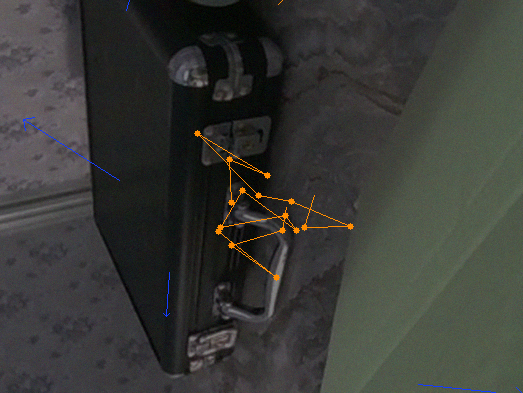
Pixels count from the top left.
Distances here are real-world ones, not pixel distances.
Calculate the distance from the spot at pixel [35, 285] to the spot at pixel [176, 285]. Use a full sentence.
The 3D distance between the spot at pixel [35, 285] and the spot at pixel [176, 285] comes to 17.8 inches.

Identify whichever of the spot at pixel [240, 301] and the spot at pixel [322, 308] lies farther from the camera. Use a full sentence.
Between the spot at pixel [322, 308] and the spot at pixel [240, 301], the one that lies farther from the camera is the spot at pixel [240, 301].

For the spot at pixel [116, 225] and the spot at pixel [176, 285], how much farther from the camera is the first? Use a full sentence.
The offset in depth of the spot at pixel [116, 225] relative to the spot at pixel [176, 285] is 4.0 inches.

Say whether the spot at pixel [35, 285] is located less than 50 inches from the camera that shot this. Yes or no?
Yes.

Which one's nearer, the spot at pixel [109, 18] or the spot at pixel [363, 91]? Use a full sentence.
Of the spot at pixel [109, 18] and the spot at pixel [363, 91], nearest the camera position is the spot at pixel [363, 91].

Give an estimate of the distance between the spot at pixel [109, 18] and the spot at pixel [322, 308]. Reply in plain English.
Straight-line distance, the spot at pixel [109, 18] to the spot at pixel [322, 308]: 9.0 inches.

